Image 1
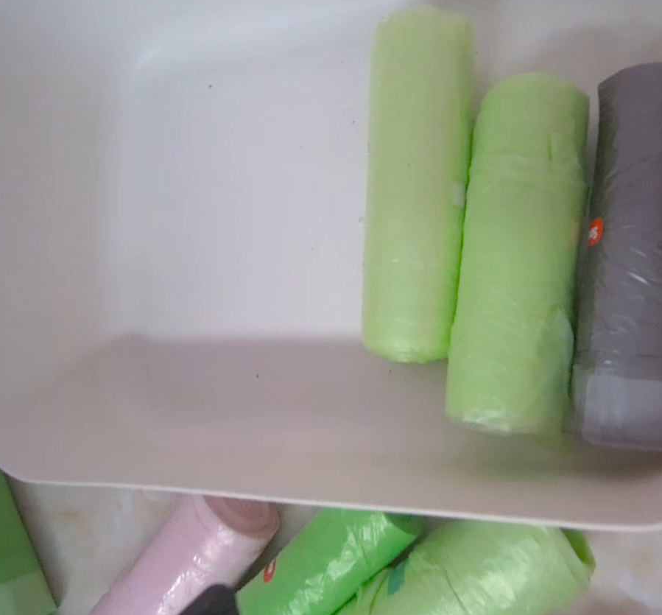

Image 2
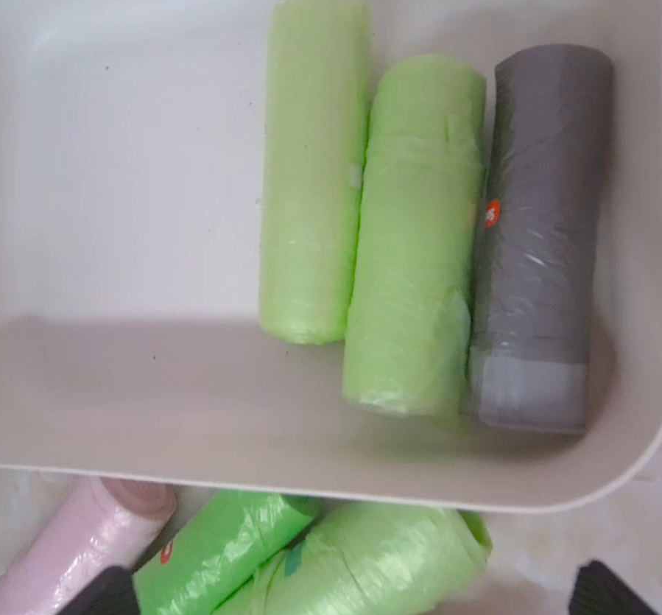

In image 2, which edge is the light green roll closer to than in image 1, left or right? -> left
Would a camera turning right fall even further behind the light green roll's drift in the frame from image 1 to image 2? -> yes
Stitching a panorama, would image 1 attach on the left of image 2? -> yes
